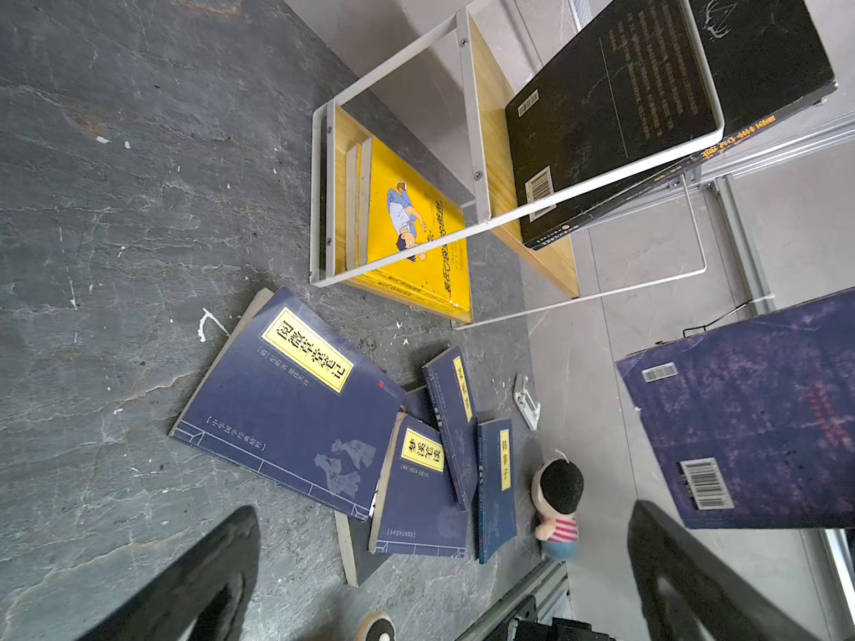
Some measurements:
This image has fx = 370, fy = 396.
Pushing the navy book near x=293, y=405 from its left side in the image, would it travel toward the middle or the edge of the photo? the middle
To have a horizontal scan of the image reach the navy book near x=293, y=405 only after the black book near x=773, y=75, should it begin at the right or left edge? right
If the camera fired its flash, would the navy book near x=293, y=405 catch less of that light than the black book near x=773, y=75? yes
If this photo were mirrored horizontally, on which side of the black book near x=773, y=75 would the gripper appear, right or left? right
